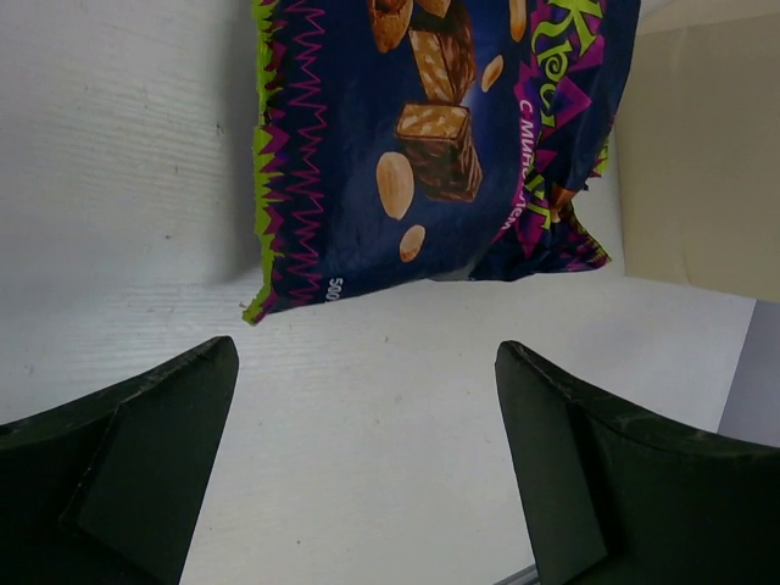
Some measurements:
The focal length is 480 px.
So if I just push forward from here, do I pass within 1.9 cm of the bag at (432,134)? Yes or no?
No
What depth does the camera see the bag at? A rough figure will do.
20 cm.
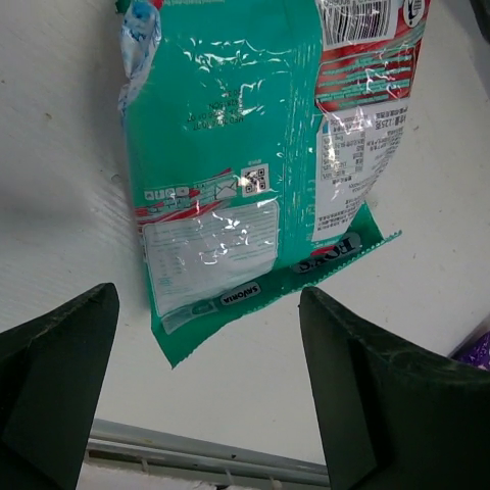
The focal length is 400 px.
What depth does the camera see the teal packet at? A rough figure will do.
16 cm.
